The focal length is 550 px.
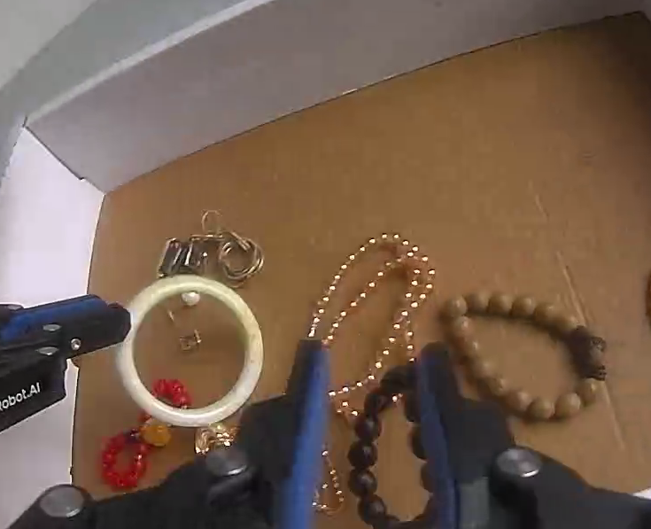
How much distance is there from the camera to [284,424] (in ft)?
0.303

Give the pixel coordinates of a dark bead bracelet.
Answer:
[370, 451]

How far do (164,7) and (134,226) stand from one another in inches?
12.98

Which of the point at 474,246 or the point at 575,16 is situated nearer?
the point at 474,246

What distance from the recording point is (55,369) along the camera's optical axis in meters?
0.182

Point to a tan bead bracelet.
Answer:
[521,353]

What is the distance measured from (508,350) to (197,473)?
196 mm

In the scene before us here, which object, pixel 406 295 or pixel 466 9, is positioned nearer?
pixel 406 295

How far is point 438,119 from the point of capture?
1.071 ft

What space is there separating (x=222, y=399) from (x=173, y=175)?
191 millimetres

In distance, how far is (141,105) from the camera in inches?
13.92

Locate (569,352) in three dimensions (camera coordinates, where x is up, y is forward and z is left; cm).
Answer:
(-4.3, 23.3, -11.2)

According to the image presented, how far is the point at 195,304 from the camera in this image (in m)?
0.332

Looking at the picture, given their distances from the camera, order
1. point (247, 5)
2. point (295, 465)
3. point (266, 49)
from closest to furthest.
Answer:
1. point (295, 465)
2. point (247, 5)
3. point (266, 49)

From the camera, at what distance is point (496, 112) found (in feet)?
1.025

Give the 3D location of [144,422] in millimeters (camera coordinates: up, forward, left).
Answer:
(-95, 303, 108)

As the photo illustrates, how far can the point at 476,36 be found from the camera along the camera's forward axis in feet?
1.084

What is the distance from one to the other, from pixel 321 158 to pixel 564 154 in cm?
15.3

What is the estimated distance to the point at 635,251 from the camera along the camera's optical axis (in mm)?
240
